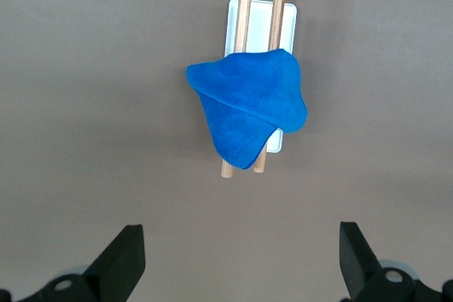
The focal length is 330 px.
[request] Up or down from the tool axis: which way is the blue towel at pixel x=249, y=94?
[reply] up
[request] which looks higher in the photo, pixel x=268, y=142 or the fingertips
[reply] pixel x=268, y=142
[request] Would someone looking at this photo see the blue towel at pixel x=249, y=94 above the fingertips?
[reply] yes
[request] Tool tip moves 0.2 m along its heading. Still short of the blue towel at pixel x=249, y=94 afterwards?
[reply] yes
